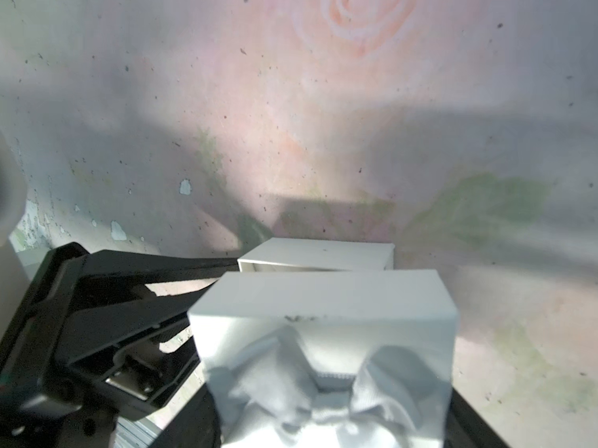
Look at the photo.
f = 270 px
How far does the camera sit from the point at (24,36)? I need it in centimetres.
Approx. 21.5 centimetres.

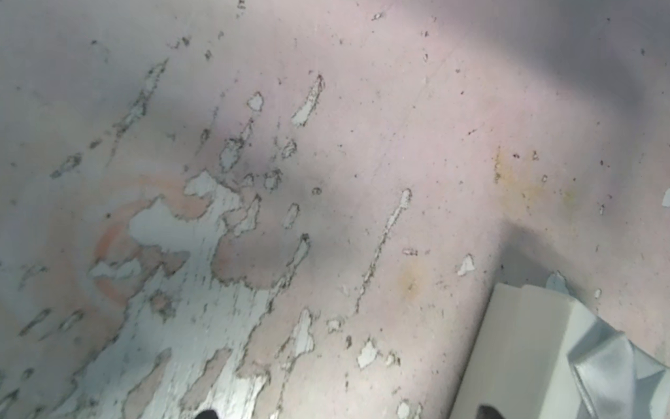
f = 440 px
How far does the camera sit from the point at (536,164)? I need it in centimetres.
Approx. 17.4 centimetres.

